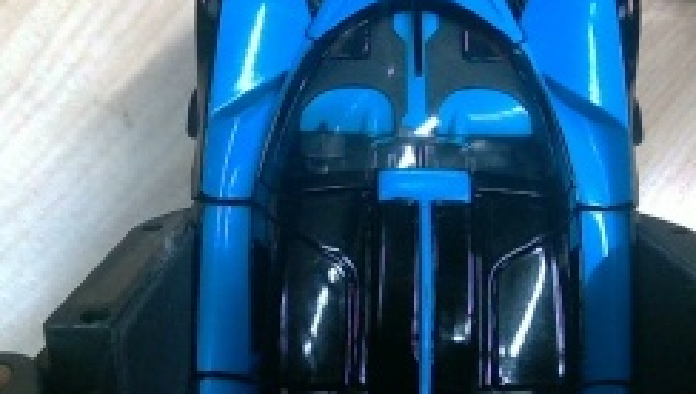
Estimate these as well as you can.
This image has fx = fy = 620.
Find the depth of the surface at (543, 47). (in millimeters) Just the number.
91
How far away from the viewer does the surface at (643, 38) sit? (in millimeters) Just the number.
165
Tell me how far into the scene the surface at (229, 266) sits, measured from the camera. (in millimeters) Just the number.
86
